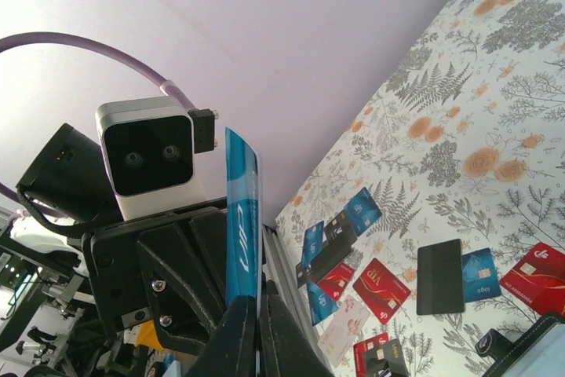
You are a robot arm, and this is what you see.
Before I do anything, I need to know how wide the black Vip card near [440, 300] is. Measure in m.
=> About 0.048 metres.
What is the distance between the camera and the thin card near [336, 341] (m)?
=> About 0.457 metres.
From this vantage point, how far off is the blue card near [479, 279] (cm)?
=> About 33.9 centimetres.
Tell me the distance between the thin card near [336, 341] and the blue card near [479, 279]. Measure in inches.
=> About 8.0 inches.
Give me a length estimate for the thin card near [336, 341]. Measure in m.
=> About 0.086 metres.
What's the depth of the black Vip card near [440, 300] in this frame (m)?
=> About 0.362 metres.
